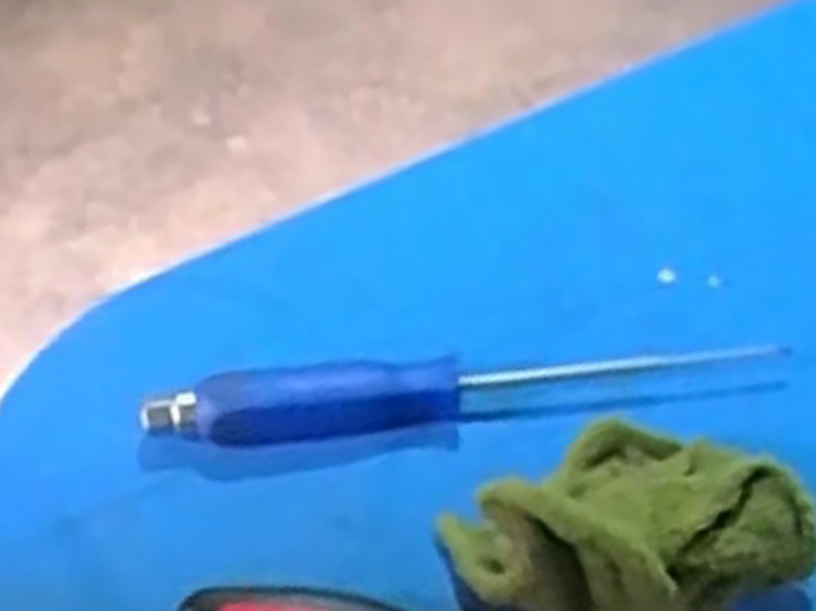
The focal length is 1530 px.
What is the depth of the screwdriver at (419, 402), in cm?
45.9
